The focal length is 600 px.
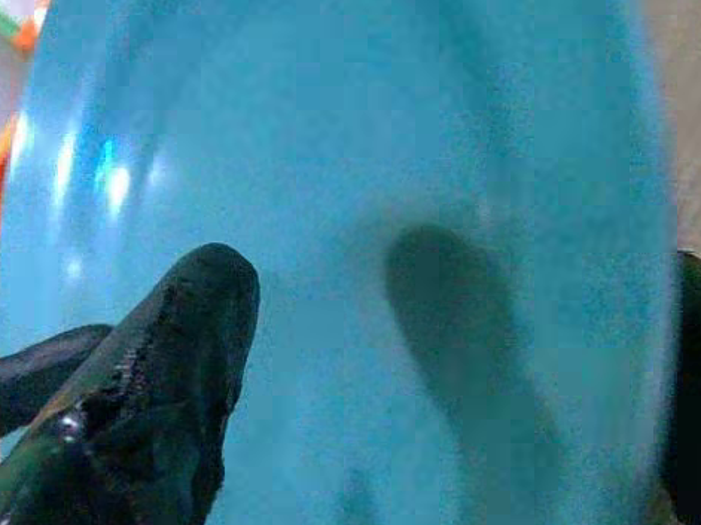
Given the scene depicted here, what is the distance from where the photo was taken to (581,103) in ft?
0.226

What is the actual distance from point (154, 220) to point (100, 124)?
0.042 metres

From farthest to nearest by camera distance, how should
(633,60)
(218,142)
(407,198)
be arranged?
1. (218,142)
2. (407,198)
3. (633,60)

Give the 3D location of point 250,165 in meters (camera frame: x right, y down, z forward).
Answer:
(-0.025, -0.025, 0.156)

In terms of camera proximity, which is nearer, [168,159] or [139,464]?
[139,464]

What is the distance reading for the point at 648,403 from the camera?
63mm

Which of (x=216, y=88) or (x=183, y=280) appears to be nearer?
(x=183, y=280)

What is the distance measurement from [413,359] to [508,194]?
40mm

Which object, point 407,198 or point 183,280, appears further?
point 407,198

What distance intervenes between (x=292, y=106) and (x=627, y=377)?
4.08 inches

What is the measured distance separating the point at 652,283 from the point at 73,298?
196mm

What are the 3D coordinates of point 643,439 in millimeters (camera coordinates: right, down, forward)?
(31, 19, 63)

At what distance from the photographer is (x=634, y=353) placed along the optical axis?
0.208 ft

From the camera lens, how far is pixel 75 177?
0.704ft

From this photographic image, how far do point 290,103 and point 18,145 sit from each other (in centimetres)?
12.5

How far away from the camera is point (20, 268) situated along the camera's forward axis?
0.713ft

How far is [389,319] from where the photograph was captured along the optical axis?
0.397ft

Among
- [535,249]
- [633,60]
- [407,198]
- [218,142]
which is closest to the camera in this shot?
[633,60]

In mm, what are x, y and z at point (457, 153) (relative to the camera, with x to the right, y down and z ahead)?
(19, -19, 105)

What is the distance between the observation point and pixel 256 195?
0.153 metres

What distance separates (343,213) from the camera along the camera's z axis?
0.426ft

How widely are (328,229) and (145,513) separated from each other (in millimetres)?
76

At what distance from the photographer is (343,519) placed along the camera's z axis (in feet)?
0.401
